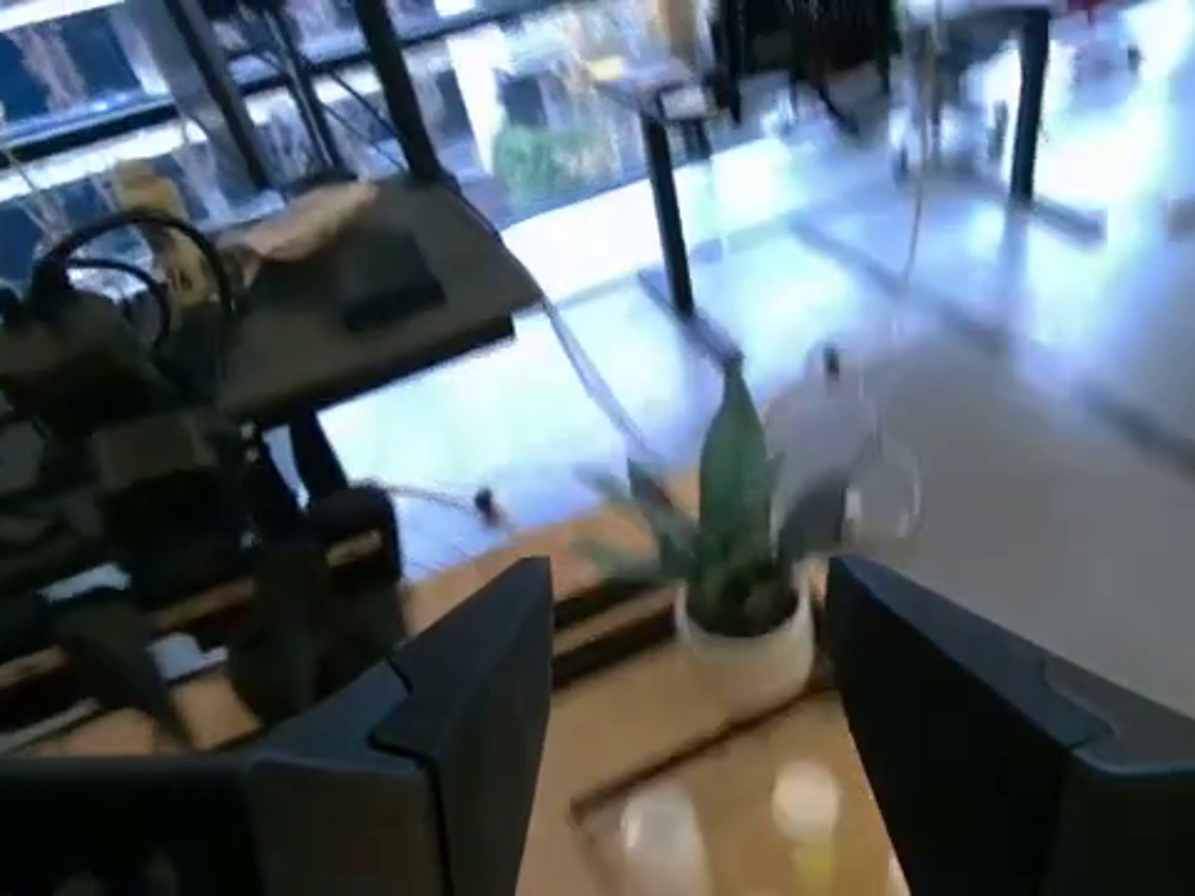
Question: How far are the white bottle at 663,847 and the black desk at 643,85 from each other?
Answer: It's about 218.7 centimetres.

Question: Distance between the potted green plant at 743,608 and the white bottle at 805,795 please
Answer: Roughly 14.7 centimetres.

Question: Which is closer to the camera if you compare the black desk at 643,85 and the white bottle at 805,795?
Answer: The white bottle, it seems.

